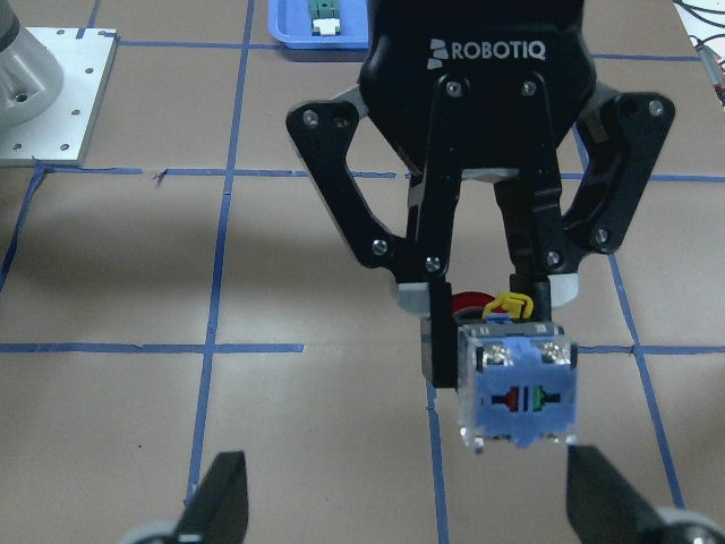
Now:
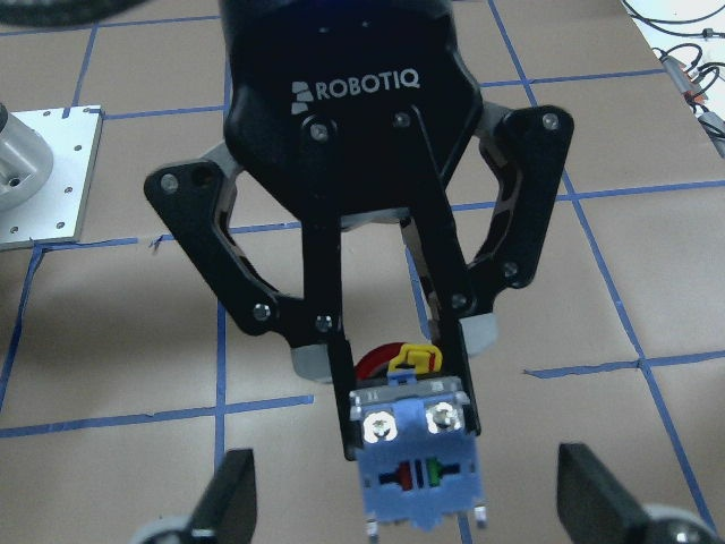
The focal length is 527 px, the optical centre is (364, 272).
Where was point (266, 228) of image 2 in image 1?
[275, 173]
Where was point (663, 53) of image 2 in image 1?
[699, 42]
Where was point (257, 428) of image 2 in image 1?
[245, 371]
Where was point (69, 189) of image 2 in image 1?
[77, 112]
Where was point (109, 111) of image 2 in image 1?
[124, 37]
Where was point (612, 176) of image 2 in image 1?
hidden
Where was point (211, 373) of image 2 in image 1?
[203, 311]
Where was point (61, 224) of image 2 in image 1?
[65, 147]
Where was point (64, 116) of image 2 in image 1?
[78, 36]
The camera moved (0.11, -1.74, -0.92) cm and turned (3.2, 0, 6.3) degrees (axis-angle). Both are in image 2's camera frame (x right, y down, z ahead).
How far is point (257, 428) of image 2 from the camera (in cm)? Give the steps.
In image 1: (245, 371)
Lens distortion: small
Corrected for the turn = (245, 371) rotated by (-3.2, 0, -6.3) degrees = (257, 414)
Shift in y = 414 − 428 = -14 px
Pixels from centre = 414 − 272 = 142 px
Depth = (focal length × move down − pixels from centre × move ahead) / shift = (527 × (-1.74) − 142 × (-0.92)) / (-14) = (-916.98 − (-130.64)) / (-14) = -786.34 / (-14) = 56.2 cm
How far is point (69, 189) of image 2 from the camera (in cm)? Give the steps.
In image 1: (77, 112)
Lens distortion: small
Corrected for the turn = (77, 112) rotated by (-3.2, 0, -6.3) degrees = (67, 175)
Shift in y = 175 − 189 = -14 px
Pixels from centre = 175 − 272 = -97 px
Depth = (focal length × move down − pixels from centre × move ahead) / shift = (527 × (-1.74) − (-97) × (-0.92)) / (-14) = (-916.98 − 89.24) / (-14) = -1006.22 / (-14) = 71.9 cm
